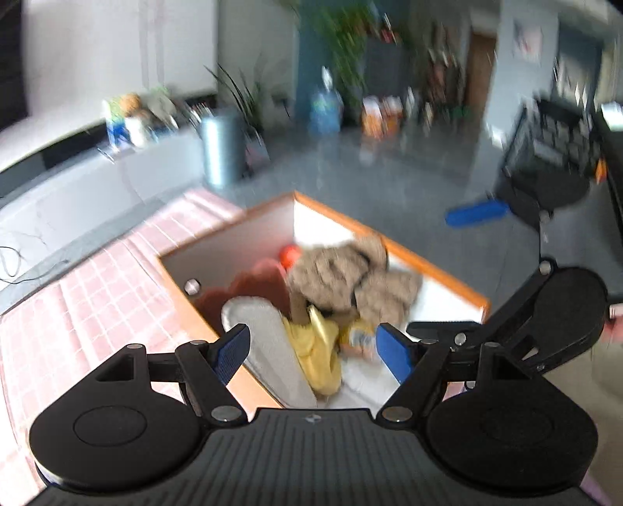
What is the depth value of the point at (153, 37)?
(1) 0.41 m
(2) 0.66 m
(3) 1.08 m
3
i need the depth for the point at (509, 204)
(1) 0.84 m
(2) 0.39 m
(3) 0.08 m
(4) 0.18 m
4
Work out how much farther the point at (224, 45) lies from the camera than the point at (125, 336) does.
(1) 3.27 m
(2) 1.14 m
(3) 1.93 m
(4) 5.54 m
2
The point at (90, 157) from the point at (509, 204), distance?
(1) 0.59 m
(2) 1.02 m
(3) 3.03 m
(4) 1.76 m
4
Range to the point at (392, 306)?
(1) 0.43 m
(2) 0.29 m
2
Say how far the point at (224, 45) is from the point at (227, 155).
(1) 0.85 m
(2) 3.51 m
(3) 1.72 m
1
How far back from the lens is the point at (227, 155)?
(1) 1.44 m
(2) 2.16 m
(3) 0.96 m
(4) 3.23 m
1
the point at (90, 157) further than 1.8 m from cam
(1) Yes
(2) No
2
